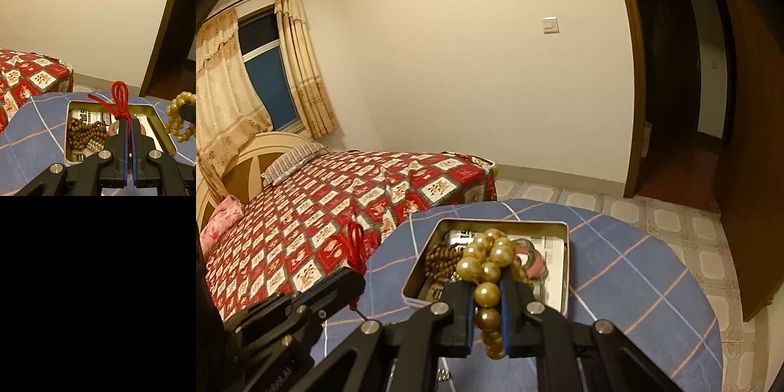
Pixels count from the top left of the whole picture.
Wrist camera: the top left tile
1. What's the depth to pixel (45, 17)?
Approx. 4.3 ft.
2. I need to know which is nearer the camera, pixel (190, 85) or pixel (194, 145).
Pixel (194, 145).
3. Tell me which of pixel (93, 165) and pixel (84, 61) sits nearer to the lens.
Pixel (93, 165).
